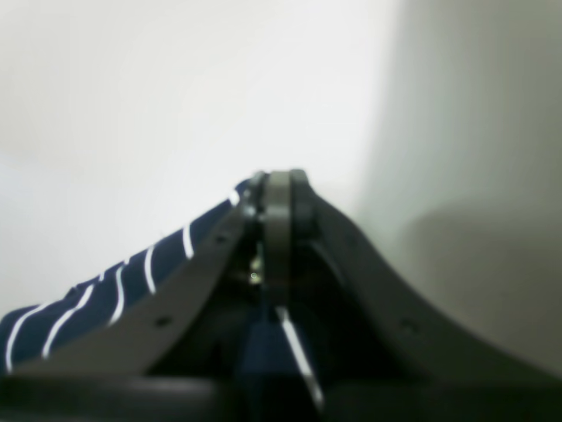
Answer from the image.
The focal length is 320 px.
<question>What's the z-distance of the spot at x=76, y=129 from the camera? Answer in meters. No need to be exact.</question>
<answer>0.27 meters</answer>
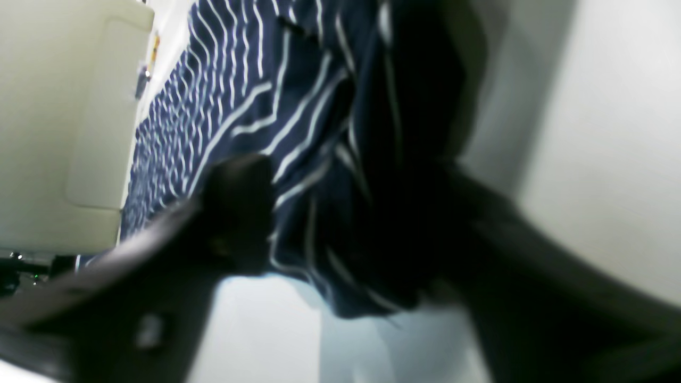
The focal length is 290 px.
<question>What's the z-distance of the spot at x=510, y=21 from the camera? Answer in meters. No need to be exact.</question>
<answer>0.10 meters</answer>
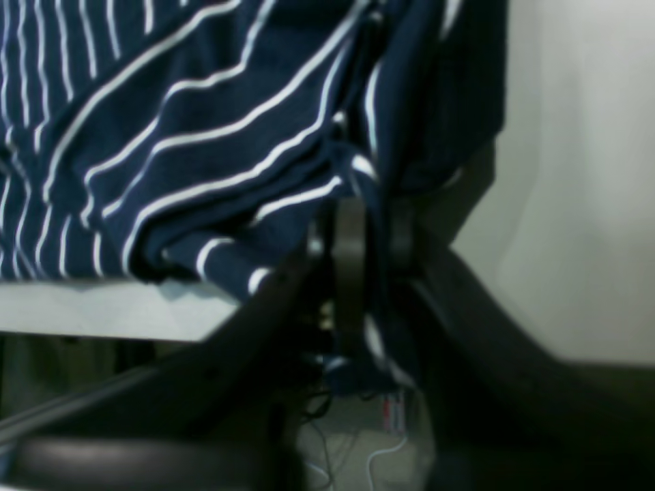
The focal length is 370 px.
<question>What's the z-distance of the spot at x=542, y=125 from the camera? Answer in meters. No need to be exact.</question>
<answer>0.12 meters</answer>
